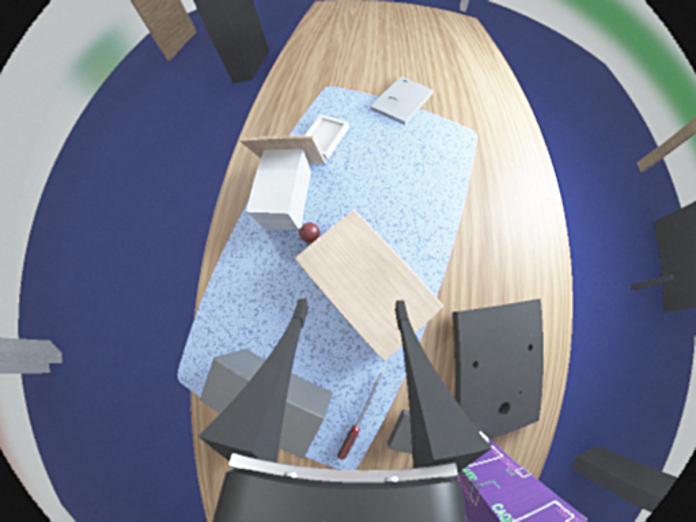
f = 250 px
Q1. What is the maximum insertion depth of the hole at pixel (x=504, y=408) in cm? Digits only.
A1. 1.1

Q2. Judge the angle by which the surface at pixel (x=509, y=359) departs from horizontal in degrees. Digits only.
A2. 0

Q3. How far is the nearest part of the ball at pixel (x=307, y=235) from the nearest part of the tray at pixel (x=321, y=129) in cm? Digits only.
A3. 11.0

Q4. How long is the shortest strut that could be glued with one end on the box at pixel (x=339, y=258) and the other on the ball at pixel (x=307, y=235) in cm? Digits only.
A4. 0.7

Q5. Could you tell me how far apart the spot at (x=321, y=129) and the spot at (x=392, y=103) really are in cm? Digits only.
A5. 13.4

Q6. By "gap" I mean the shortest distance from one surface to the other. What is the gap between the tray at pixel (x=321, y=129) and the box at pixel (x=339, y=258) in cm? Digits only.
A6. 10.8

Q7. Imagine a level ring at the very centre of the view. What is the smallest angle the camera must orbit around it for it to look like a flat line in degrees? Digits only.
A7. 77

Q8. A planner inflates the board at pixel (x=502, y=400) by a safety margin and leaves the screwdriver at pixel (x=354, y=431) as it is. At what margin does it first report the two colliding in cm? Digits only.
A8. 9.5

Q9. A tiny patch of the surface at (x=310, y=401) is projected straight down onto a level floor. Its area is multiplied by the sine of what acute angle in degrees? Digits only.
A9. 0

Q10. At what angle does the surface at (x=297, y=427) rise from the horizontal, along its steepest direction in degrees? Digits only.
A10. 0

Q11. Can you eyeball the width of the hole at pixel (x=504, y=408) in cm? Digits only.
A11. 2.1

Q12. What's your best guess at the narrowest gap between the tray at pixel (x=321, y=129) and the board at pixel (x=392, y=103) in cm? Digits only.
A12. 5.7

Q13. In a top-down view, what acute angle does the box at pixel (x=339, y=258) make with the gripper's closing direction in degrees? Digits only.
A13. 48

